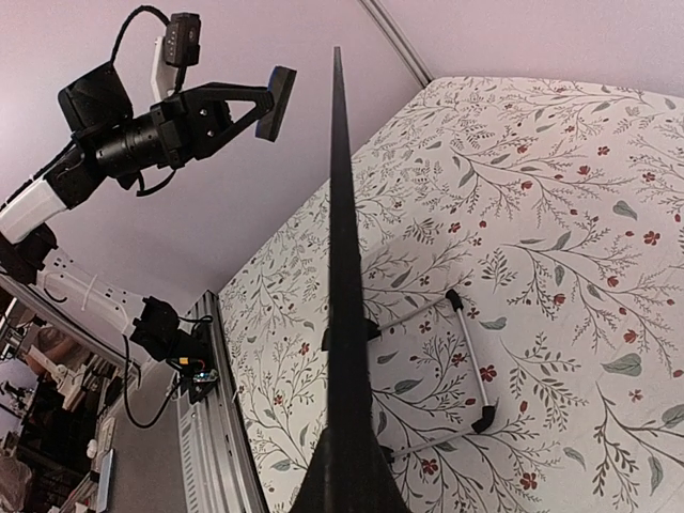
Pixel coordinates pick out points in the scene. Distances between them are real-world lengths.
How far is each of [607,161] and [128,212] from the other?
2.723ft

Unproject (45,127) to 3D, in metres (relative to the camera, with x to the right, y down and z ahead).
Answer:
(-0.605, -0.257, 0.536)

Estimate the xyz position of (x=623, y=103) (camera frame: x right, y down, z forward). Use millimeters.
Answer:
(369, -200, 354)

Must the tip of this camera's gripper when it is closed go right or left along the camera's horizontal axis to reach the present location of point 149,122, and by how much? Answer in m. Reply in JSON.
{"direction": "left", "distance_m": 0.194}

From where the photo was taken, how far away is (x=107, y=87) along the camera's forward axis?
0.282m

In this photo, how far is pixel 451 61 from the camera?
68.4cm

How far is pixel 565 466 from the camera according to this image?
0.200m

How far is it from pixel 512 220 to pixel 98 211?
0.757 m

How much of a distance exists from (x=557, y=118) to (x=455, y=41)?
312mm

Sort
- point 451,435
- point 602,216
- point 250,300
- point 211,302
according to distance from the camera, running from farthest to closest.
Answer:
point 211,302
point 250,300
point 602,216
point 451,435

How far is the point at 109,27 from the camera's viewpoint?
20.33 inches

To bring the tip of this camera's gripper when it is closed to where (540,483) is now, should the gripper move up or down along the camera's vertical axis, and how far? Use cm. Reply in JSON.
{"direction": "down", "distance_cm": 11.6}

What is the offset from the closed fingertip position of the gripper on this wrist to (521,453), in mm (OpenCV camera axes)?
(135, 101, 136)

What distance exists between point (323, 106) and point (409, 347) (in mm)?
583

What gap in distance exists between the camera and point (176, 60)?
0.278 m

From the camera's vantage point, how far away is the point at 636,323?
0.738ft

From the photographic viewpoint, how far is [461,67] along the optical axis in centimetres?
67.8

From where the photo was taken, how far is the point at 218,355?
1.957 feet

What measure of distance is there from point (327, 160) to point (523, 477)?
0.724 m

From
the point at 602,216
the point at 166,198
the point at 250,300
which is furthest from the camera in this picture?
the point at 166,198

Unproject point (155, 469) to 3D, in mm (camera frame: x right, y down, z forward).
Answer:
(-332, 379, 507)

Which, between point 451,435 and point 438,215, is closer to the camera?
point 451,435

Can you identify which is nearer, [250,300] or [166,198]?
[250,300]

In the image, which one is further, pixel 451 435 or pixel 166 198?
pixel 166 198

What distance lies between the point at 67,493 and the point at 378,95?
3602mm

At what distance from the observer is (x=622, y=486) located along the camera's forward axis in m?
0.163

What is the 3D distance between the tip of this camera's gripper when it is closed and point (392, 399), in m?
0.267
